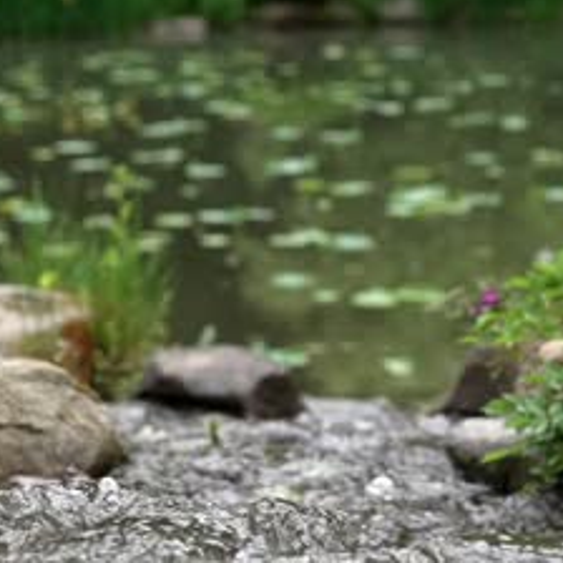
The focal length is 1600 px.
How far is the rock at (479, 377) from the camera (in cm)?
386.6
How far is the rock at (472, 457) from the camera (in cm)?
327.1
